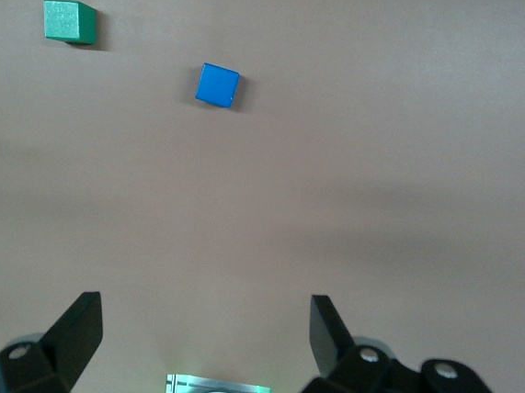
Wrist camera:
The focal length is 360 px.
Determine the physical width of the blue cube @ (217, 84). Give it in cm. Tell me briefly. -> The real-world width of the blue cube @ (217, 84) is close to 4.9 centimetres.
